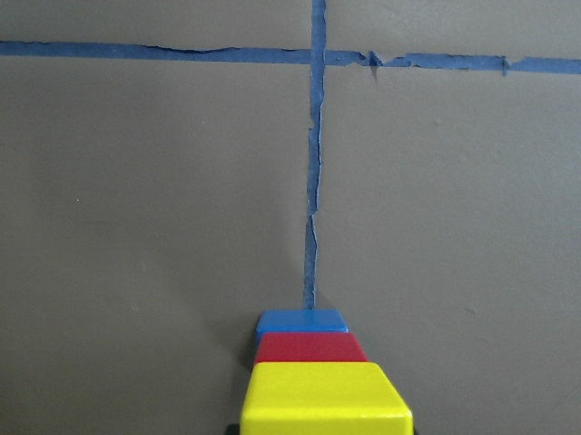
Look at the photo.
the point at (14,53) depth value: 27.8 cm
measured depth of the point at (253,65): 27.9 cm
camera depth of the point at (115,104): 27.8 cm
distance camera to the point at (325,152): 28.0 cm
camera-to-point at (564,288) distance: 28.1 cm
